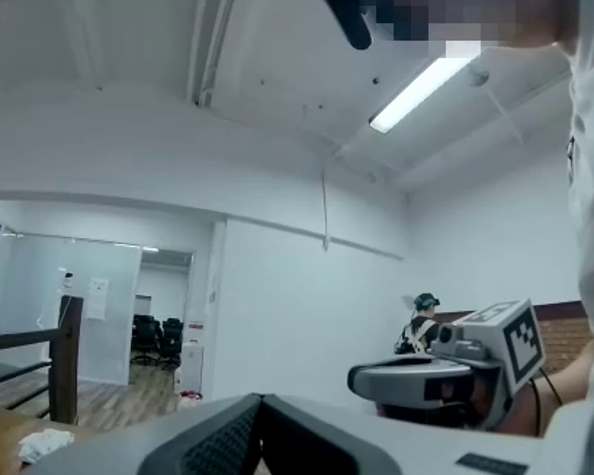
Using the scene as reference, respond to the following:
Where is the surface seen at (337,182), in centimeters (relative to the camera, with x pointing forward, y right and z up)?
(269.8, 48.7, 66.1)

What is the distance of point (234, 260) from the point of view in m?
1.867

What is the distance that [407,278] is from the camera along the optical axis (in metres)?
2.868

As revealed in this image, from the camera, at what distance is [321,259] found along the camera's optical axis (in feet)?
7.524

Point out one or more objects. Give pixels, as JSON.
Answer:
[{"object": "wet wipes pack", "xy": [48, 446]}]

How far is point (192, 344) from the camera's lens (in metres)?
2.515

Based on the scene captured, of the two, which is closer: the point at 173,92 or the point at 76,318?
the point at 76,318

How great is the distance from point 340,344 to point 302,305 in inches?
24.28

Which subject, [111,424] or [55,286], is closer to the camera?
[111,424]

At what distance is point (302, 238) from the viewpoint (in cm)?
225.7

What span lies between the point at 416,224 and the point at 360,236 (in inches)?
41.76

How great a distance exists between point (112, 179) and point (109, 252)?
83.61 inches

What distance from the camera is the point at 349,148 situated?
2569 millimetres

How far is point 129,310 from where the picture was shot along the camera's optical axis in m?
2.719

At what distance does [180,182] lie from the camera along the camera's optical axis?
1823 millimetres

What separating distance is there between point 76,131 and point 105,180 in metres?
0.772

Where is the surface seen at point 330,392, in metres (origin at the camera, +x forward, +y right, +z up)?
(1.919, 0.408, -1.566)

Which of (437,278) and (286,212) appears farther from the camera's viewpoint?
(437,278)
